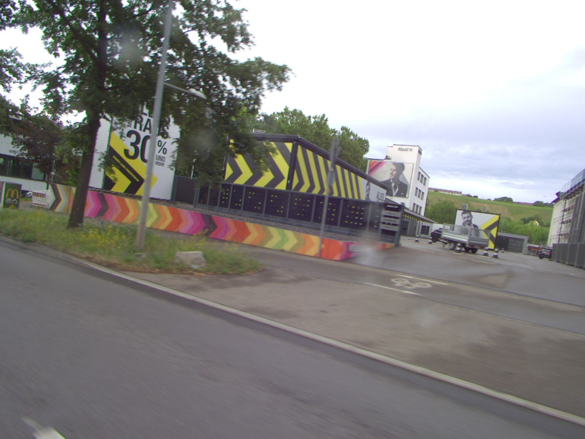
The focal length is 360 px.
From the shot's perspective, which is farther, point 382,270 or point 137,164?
point 137,164

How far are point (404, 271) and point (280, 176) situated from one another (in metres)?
15.9

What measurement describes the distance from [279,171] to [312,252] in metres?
14.0

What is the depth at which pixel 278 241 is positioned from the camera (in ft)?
46.3

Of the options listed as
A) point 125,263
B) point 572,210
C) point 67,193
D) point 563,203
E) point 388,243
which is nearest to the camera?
point 125,263

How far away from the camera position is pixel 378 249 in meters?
15.7

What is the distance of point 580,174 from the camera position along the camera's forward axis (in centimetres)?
4825

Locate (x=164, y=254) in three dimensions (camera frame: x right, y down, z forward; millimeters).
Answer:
(-3059, 816, 8787)

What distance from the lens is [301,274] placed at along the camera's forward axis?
9.22 metres

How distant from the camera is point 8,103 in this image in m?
21.1

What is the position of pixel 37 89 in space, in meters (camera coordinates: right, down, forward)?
(-7.77, -3.82, 11.49)

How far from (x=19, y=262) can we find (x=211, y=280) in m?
4.12

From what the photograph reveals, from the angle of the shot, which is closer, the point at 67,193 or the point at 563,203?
the point at 67,193

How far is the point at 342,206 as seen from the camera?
19677 millimetres

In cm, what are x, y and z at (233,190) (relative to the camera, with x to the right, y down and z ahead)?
(-376, -176, 2335)

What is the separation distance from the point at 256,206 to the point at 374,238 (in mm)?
7707

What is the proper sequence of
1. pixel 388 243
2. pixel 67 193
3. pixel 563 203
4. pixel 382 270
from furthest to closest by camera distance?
pixel 563 203 > pixel 67 193 > pixel 388 243 > pixel 382 270

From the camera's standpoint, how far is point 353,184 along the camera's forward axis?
1433 inches

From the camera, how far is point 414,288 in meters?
8.98

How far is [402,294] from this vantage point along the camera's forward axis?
26.1 feet

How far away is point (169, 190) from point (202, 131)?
1267cm

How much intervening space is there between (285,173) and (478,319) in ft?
67.6
